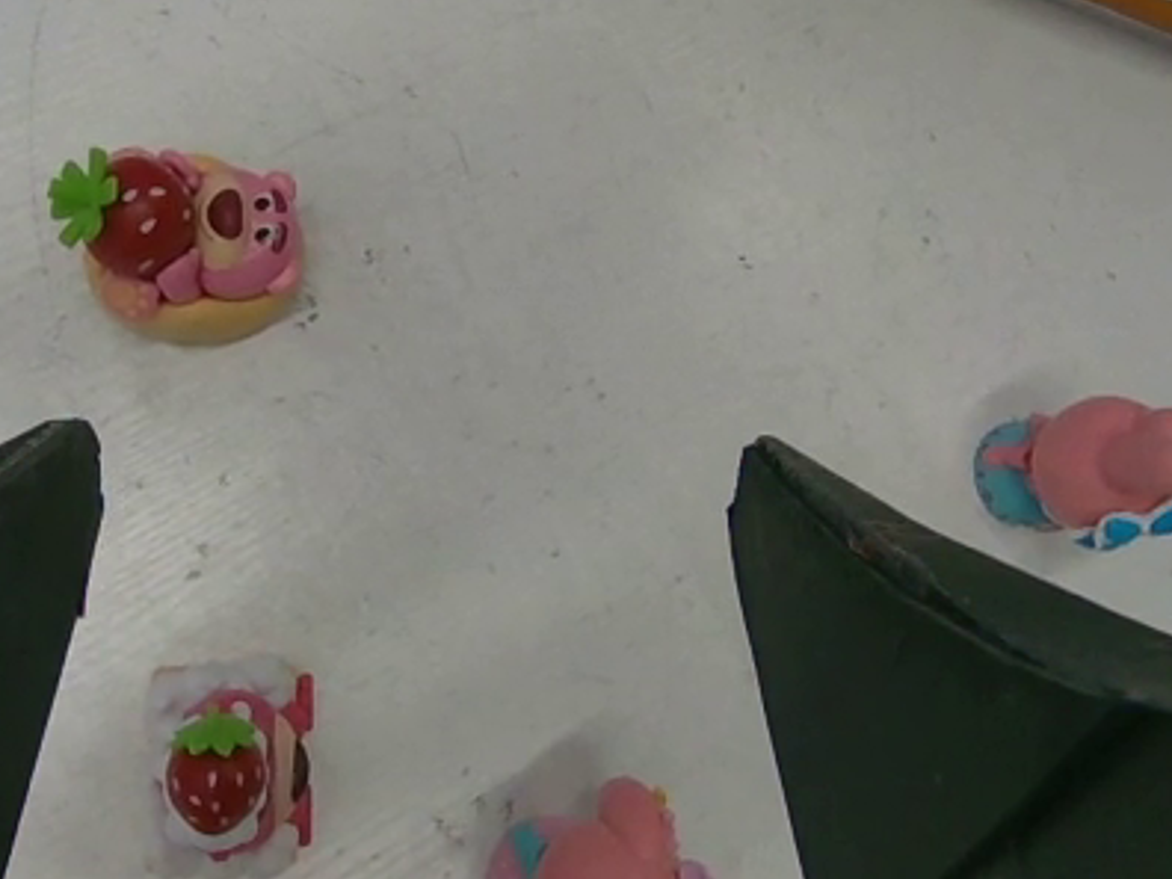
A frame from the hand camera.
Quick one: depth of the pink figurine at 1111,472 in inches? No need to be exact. 13
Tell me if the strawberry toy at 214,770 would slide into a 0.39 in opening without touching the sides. no
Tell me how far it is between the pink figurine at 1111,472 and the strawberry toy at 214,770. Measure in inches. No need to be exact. 10
